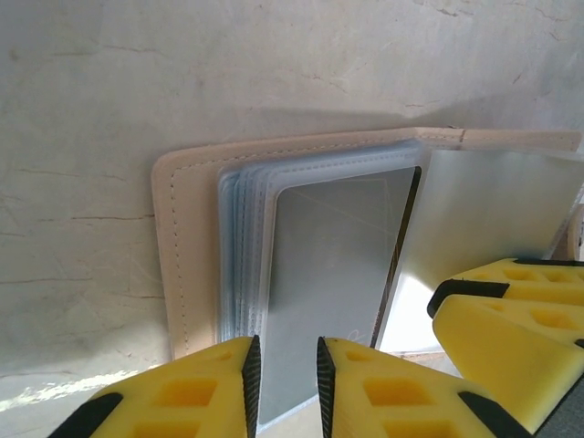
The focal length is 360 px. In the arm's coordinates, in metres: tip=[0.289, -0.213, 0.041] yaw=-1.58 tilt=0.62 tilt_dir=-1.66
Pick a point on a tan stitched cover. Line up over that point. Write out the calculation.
Tan stitched cover: pixel (187, 237)
Spot straight below the gripper: (259, 321)
Offset right in the image ≈ -0.013 m
Offset up in the image ≈ 0.028 m
Image right, in the arm's axes = (cos(yaw), sin(yaw)) = (cos(-1.58), sin(-1.58)) = (-0.009, -1.000)
Image up, in the arm's axes = (-sin(yaw), cos(yaw)) = (1.000, -0.009)
Move = offset right × image right + offset up × image up = -0.013 × (-0.009, -1.000) + 0.028 × (1.000, -0.009) = (0.028, 0.013) m
Goal = tip + move = (0.289, -0.213) + (0.028, 0.013) = (0.317, -0.200) m
Distance to move = √(0.028² + 0.013²) = 0.031 m
Lined up before moving (within 0.02 m)? 0.031 ≥ 0.02, so no
